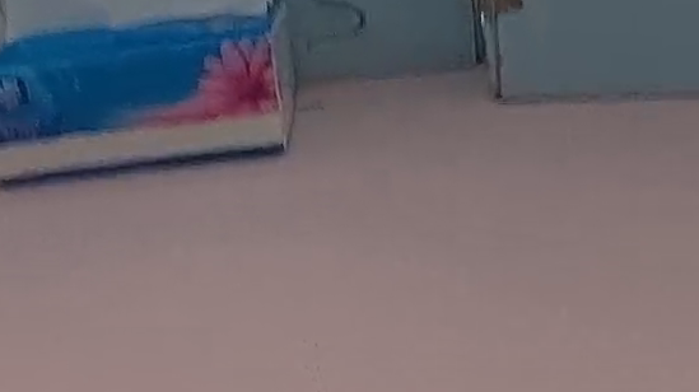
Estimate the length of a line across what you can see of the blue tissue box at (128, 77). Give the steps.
Actual size ≈ 6.9 cm
Opposite edges: (123, 27), (139, 163)
Size in pixels = √((139 − 123)² + (163 − 27)²) = 137 px
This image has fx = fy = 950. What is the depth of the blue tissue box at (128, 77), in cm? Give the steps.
Distance = focal length × actual size / size in pixels = 950 × 6.9 / 137 = 47.8 cm
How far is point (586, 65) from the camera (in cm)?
46.6
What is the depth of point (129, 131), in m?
0.459
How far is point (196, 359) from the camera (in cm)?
31.9
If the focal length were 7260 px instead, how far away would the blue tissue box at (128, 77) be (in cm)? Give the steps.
Distance = focal length × actual size / size in pixels = 7260 × 6.9 / 137 = 365.6 cm
